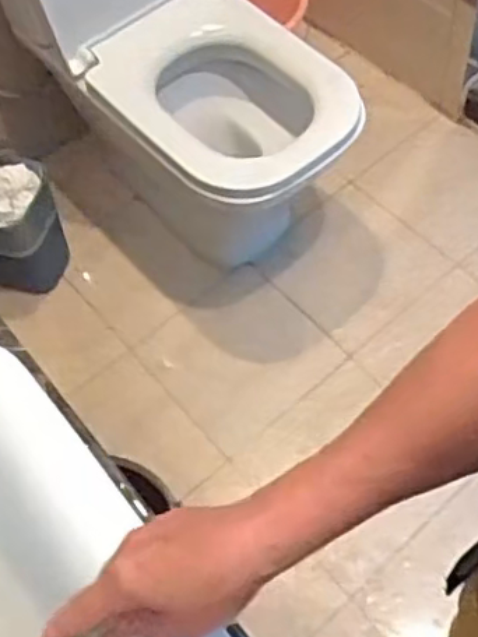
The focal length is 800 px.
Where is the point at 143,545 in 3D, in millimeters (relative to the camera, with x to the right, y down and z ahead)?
(-53, 125, 460)

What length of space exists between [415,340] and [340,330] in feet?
0.411

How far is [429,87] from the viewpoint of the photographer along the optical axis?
153.9 centimetres

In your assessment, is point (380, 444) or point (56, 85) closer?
point (380, 444)

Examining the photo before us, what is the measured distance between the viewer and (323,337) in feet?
4.476

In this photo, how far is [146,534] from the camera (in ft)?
1.545

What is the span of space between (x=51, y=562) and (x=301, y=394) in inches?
29.89

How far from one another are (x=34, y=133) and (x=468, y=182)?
779 millimetres

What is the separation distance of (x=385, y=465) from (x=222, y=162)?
728 mm

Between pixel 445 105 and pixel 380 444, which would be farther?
pixel 445 105

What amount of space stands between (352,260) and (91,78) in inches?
21.58

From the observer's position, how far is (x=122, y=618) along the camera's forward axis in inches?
18.30

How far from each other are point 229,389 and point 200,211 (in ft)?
1.038

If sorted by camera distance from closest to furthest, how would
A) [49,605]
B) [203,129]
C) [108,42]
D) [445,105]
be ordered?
[49,605], [108,42], [203,129], [445,105]

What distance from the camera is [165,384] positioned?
1.343 meters

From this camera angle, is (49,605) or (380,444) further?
(49,605)

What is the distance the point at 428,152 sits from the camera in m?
1.457

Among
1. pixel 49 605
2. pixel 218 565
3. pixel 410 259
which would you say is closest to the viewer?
pixel 218 565

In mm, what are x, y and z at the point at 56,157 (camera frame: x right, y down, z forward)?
(-328, -290, 1419)

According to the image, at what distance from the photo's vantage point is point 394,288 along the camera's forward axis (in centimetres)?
138.7

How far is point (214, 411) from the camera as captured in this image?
52.15 inches

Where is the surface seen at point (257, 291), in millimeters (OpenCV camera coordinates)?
(33, -48, 1404)

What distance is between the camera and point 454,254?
139.6cm
